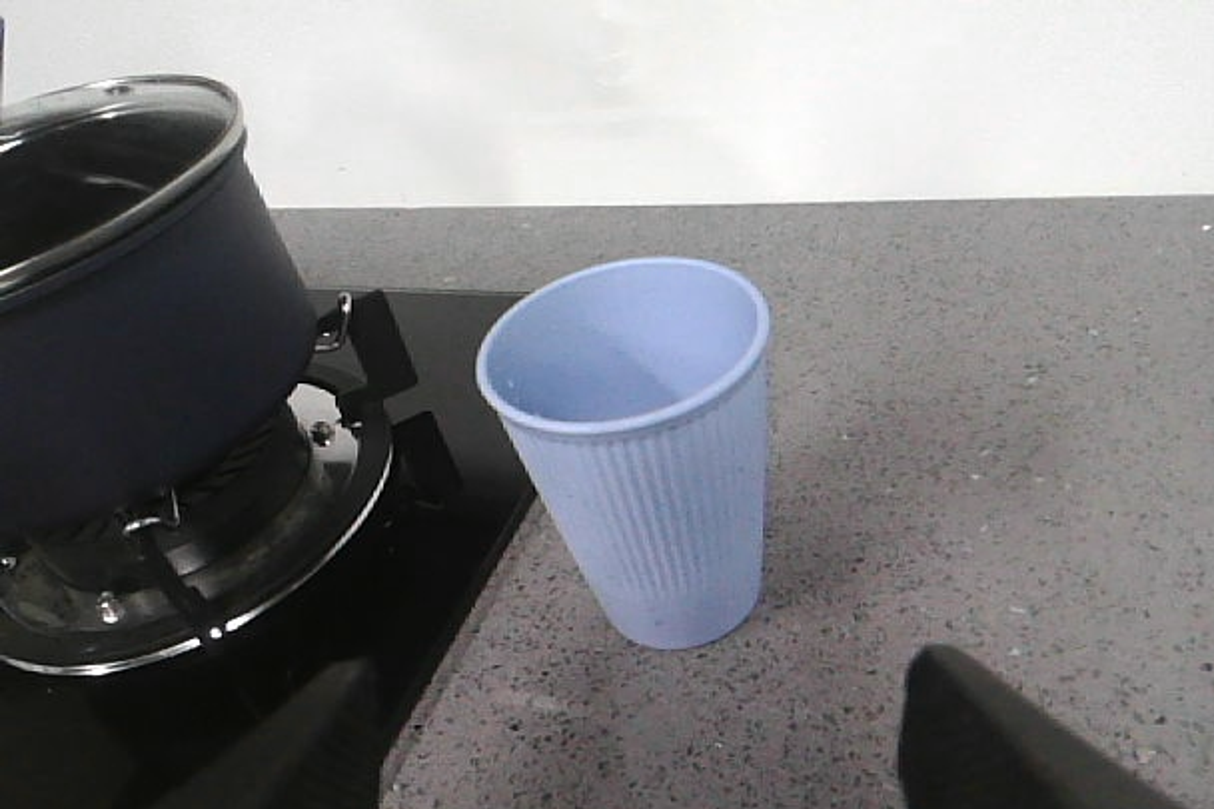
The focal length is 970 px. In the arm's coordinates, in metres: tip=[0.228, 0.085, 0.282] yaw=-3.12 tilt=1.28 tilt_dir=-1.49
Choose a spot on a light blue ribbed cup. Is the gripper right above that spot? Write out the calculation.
Light blue ribbed cup: pixel (639, 448)
Spot straight below the gripper: below the picture
Offset right in the picture ≈ -0.010 m
Offset up in the picture ≈ 0.122 m
Picture right, in the arm's axes = (cos(yaw), sin(yaw)) = (cos(-3.12), sin(-3.12)) = (-1.000, -0.022)
Picture up, in the arm's axes = (-sin(yaw), cos(yaw)) = (0.022, -1.000)
Move = offset right × picture right + offset up × picture up = -0.010 × (-1.000, -0.022) + 0.122 × (0.022, -1.000) = (0.013, -0.122) m
New position = tip + move = (0.228, 0.085) + (0.013, -0.122) = (0.241, -0.037) m
Distance to move = √(0.013² + (-0.122)²) = 0.123 m
Lined up (within 0.02 m)? 0.123 ≥ 0.02, so no
